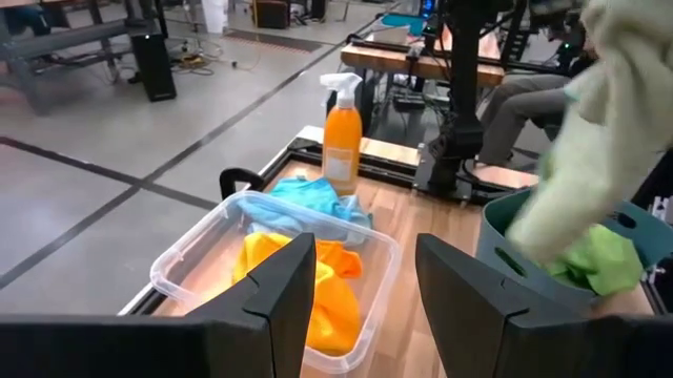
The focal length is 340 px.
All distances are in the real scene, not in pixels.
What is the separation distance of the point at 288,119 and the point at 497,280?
118.61 inches

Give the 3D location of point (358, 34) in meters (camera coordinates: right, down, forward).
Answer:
(0.107, -0.873, 1.874)

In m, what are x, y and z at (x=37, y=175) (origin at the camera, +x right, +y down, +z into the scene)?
(-1.939, -0.104, 2.167)

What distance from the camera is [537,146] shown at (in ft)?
8.828

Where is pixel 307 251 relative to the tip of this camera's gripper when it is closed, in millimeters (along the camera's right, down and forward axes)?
(-18, -4, -21)

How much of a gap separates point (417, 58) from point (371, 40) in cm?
30.8

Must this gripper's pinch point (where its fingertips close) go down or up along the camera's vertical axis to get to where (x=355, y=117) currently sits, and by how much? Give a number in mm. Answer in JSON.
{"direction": "up", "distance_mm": 164}

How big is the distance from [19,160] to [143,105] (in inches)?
41.84

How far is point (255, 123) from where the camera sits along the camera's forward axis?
9.519 feet

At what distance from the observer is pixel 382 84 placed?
2773mm

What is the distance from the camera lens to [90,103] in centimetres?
307.6

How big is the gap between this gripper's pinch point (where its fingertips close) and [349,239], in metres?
0.356

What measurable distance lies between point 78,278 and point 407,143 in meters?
2.042

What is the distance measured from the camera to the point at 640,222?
0.555 meters

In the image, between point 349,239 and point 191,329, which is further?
point 349,239

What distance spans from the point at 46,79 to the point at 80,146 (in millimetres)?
1635

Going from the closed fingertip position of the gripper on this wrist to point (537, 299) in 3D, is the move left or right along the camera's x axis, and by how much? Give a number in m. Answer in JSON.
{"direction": "right", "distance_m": 0.028}

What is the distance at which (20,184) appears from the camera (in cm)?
208.6

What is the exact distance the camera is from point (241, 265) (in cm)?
43.1

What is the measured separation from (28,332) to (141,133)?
309.2 cm

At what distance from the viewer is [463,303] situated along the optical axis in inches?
2.92

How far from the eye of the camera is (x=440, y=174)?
2.416ft

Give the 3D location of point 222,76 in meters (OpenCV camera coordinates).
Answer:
(-1.287, -1.285, 3.754)

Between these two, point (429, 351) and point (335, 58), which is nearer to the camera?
point (429, 351)

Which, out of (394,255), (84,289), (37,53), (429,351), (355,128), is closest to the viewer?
(394,255)

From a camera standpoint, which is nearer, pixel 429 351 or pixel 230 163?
pixel 429 351

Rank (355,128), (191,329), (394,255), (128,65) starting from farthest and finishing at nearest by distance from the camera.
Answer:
(128,65)
(355,128)
(394,255)
(191,329)
